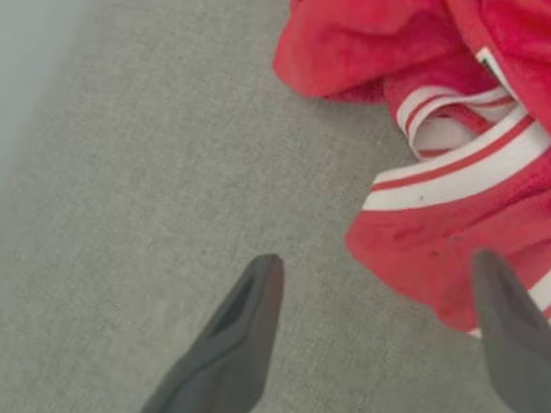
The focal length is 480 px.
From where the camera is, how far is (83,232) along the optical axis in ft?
0.98

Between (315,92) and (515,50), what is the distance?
8.2cm

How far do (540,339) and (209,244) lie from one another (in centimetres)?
19.8

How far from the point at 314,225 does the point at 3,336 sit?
0.684 feet

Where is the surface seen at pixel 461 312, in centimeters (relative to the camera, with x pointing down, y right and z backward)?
(3.7, 6.3, -15.5)

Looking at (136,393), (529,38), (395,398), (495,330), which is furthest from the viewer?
(136,393)

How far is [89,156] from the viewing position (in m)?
0.31

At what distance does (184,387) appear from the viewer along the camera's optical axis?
7.7 cm

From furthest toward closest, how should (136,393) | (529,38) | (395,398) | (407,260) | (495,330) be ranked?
(136,393)
(395,398)
(407,260)
(529,38)
(495,330)

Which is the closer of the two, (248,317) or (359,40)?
(248,317)

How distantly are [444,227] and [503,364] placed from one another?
0.293 ft

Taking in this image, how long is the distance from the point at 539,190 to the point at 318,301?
11.0cm

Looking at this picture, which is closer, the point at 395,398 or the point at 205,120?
the point at 395,398

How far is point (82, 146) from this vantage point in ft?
1.05

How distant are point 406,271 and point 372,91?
0.09 metres

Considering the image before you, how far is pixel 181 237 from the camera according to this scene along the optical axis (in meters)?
0.26

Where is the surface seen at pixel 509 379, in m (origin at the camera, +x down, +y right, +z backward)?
(0.029, 0.038, -0.071)

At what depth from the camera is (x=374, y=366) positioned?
0.653ft

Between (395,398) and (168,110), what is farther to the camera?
(168,110)

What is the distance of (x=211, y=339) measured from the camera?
86 mm

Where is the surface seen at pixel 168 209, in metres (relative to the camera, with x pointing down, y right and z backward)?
(0.002, -0.054, -0.271)

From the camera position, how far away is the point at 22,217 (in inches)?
13.22

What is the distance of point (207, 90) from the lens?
27.7 centimetres
